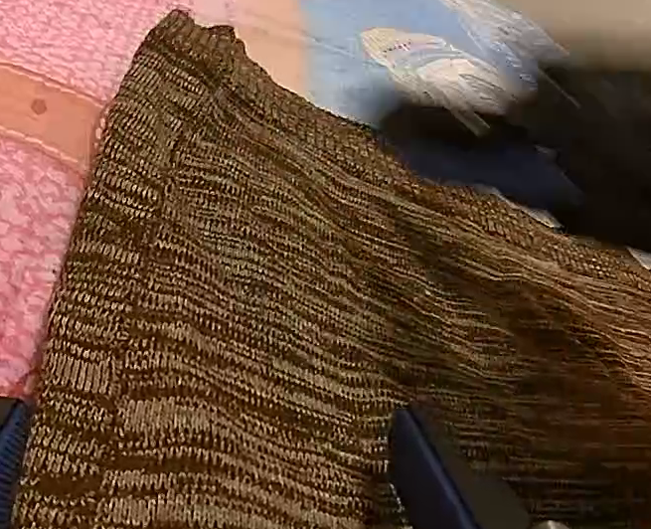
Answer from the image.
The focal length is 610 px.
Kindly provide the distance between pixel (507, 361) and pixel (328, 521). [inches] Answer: Approximately 4 in.
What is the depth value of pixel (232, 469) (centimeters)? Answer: Looks like 10 cm.
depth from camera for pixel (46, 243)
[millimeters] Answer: Depth: 131 mm.
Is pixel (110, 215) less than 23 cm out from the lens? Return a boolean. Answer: True
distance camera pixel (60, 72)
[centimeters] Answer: It's about 17 cm away.
